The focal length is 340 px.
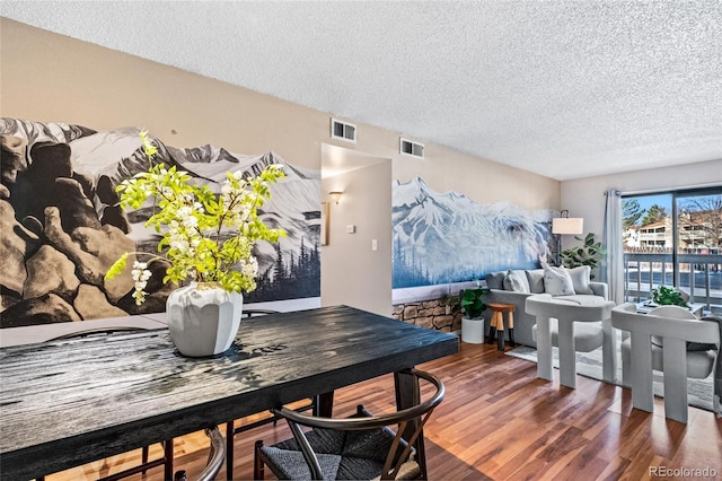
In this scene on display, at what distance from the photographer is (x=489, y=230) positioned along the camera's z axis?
16.4 feet

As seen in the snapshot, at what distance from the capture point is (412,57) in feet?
7.66

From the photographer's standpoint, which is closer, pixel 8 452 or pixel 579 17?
pixel 8 452

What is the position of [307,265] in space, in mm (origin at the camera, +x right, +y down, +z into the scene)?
(-512, 243, 3232)

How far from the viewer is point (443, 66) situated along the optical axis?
2439mm

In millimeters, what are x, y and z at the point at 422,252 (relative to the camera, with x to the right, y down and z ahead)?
(762, 147, 4191)

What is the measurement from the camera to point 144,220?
241cm

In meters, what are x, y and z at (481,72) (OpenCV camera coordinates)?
(0.90, -1.25, 2.53)

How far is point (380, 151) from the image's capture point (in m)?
3.81

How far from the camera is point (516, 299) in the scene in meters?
4.21

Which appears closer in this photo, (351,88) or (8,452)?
(8,452)

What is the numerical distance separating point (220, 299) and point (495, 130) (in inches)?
139

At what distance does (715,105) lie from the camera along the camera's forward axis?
305 cm

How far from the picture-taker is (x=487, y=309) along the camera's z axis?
4570 mm

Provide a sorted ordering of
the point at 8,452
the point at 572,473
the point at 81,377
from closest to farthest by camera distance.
the point at 8,452 < the point at 81,377 < the point at 572,473

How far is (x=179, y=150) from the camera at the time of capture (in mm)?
2555

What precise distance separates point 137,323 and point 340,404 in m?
1.60

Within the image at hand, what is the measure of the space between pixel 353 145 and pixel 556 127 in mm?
2197

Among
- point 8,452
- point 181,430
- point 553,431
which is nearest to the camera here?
point 8,452

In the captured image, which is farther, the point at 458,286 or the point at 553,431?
the point at 458,286

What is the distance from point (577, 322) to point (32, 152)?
14.3ft

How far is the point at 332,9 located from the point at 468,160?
335 centimetres

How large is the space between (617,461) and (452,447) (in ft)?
3.05
